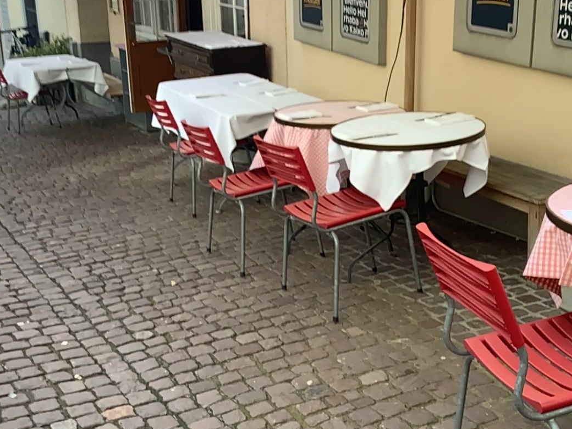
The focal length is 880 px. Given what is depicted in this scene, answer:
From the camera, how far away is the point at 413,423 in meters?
2.78

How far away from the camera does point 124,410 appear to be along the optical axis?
3.04 metres

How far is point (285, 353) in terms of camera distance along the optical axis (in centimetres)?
344

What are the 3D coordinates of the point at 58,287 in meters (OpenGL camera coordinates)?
(-1.13, -0.36, -4.45)

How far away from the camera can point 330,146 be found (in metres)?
3.93

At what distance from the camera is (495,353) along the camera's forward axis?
218 centimetres

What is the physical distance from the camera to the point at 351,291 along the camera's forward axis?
405 cm

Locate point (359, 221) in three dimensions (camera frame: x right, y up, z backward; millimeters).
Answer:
(325, -29, -3852)

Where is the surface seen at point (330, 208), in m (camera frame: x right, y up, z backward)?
(0.20, 0.03, -3.89)

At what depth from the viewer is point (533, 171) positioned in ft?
14.8

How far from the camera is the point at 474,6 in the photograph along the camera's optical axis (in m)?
4.72

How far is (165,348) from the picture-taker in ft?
11.7
